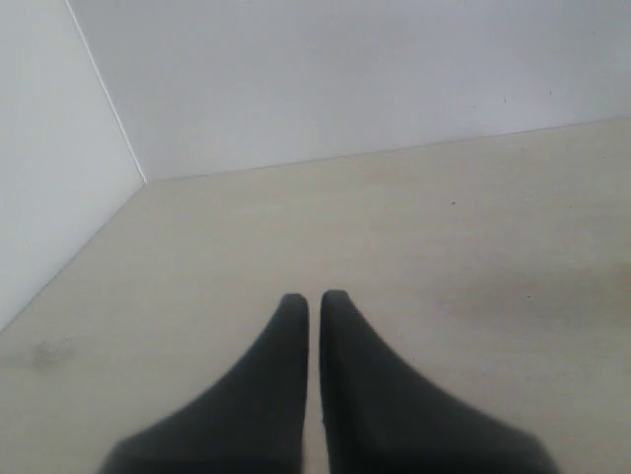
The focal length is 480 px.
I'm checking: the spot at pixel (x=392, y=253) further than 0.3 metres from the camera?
Yep
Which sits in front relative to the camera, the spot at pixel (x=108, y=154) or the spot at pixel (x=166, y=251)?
The spot at pixel (x=166, y=251)
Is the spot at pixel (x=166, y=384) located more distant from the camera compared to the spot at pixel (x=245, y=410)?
Yep
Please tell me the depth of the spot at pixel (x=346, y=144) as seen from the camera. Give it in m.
0.706 metres
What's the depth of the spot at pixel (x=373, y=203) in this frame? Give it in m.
0.558 metres
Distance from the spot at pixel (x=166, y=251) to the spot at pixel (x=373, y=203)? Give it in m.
0.243 metres
